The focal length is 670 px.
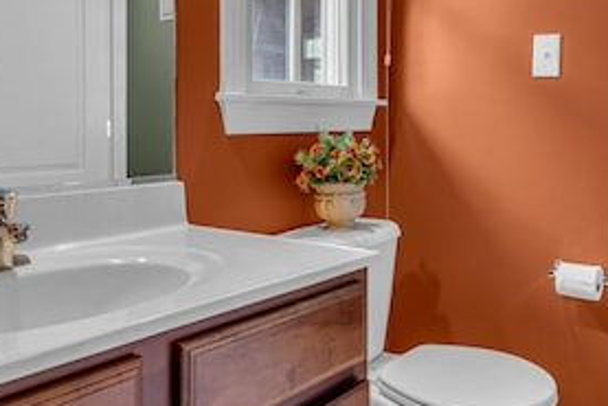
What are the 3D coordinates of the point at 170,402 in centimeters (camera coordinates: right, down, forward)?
(-16, 24, 86)

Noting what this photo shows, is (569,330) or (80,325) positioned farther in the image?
(569,330)

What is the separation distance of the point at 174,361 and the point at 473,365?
3.32ft

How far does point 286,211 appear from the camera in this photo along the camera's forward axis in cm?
194

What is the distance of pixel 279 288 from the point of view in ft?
3.22

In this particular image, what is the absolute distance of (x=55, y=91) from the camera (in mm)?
1289

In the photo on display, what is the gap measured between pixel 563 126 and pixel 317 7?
84cm

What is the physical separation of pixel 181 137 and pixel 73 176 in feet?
0.99

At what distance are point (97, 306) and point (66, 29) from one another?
1.74 ft

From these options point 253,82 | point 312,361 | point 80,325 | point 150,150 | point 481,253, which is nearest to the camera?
point 80,325

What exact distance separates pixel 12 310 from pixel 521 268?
1.46 m

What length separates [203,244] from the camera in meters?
1.30

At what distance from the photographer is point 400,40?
2.23m

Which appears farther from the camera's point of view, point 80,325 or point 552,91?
point 552,91

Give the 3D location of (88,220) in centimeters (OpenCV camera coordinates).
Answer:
(-41, 3, 133)

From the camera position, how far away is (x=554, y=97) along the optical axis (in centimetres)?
190

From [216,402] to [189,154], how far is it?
0.80 metres

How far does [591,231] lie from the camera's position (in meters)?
1.87

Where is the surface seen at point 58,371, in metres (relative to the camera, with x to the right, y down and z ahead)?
(-0.25, 0.17, 0.74)

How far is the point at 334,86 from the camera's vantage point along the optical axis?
2.09 metres

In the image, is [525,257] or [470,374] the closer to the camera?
[470,374]

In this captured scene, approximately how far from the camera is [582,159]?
1862 mm

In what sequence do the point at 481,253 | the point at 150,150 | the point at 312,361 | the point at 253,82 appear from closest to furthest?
the point at 312,361 → the point at 150,150 → the point at 253,82 → the point at 481,253
